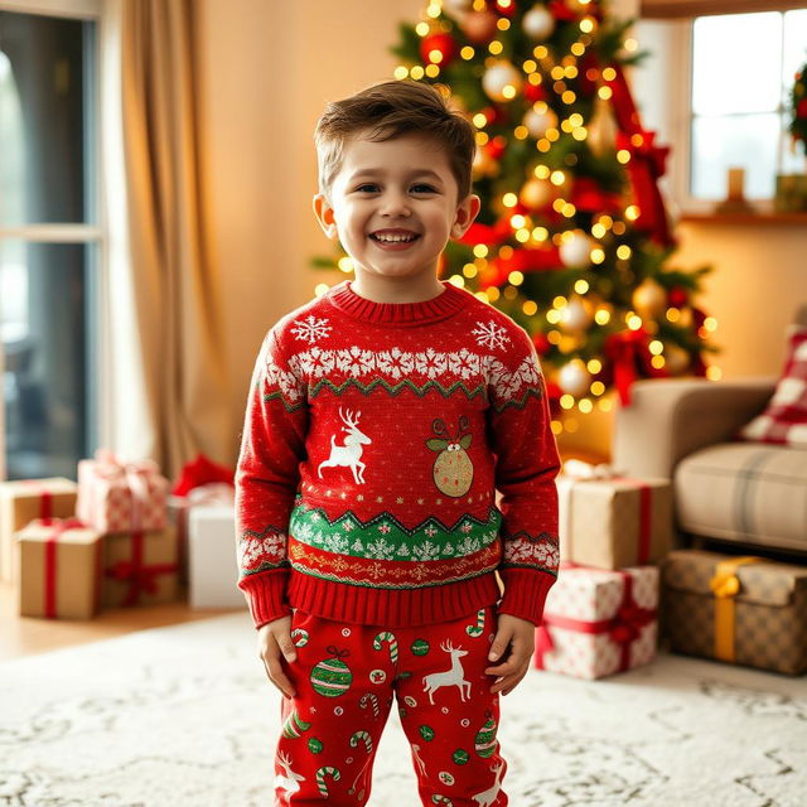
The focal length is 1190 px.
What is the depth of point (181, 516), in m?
3.320
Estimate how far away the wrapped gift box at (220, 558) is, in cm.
309.0
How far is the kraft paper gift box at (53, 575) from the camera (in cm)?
295.7
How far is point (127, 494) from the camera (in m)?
3.098
